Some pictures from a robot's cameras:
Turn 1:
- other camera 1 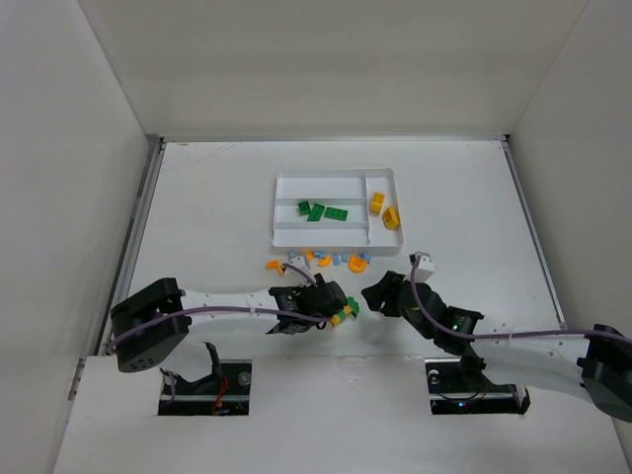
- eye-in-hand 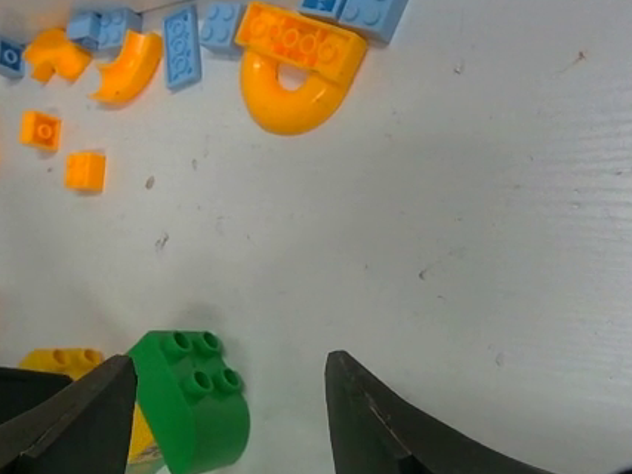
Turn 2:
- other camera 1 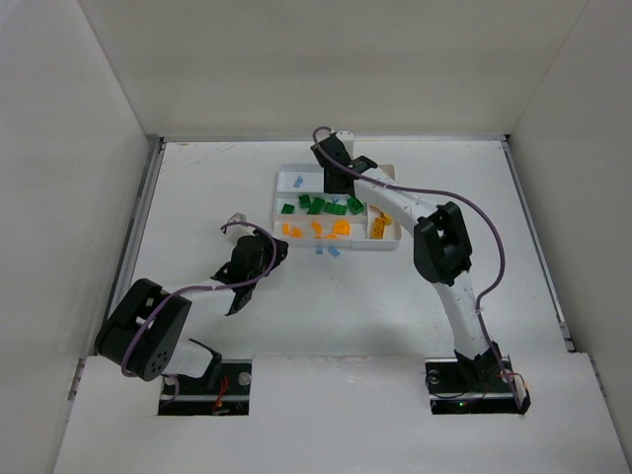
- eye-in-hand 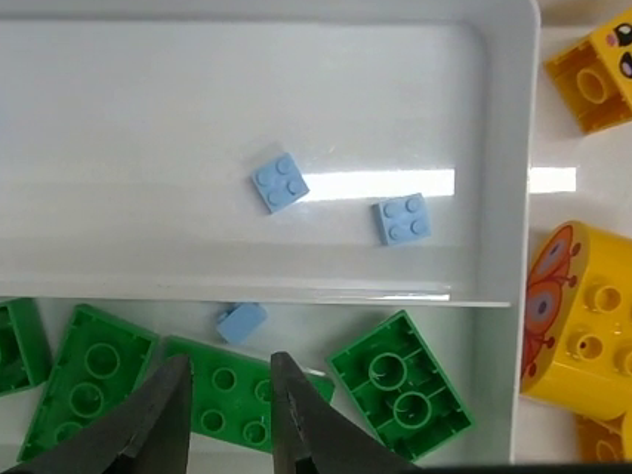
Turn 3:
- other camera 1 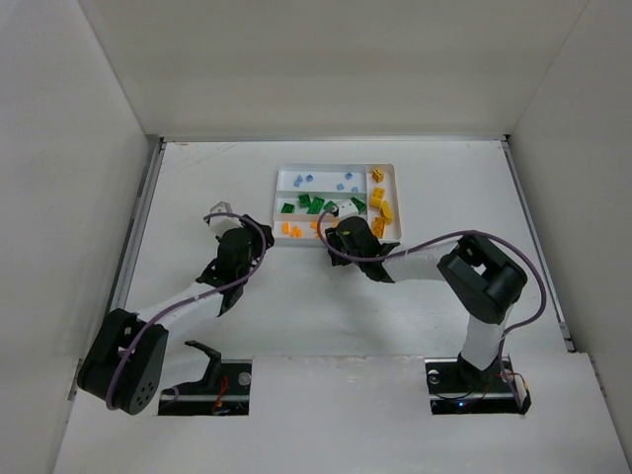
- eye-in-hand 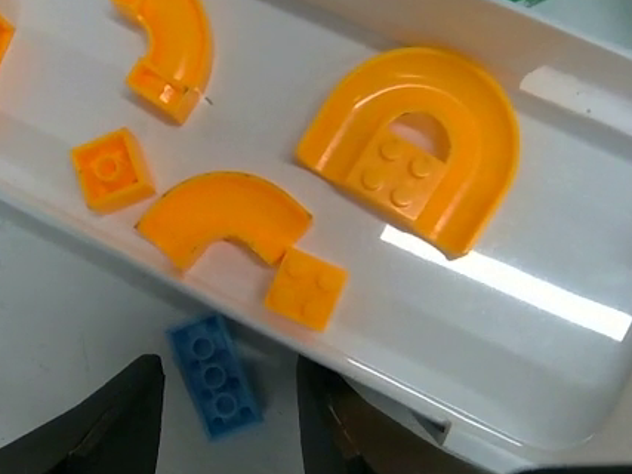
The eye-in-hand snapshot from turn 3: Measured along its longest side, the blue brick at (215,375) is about 3.1 centimeters.
